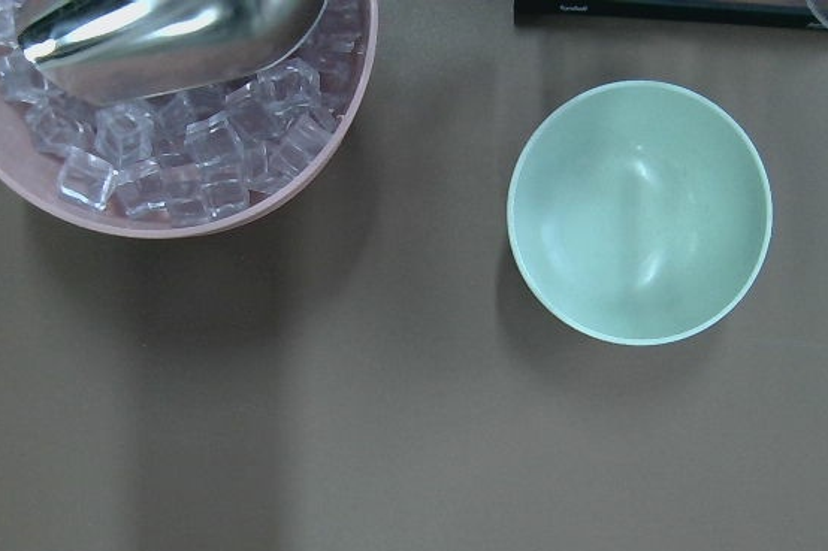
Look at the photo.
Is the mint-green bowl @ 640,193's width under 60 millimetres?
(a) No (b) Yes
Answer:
a
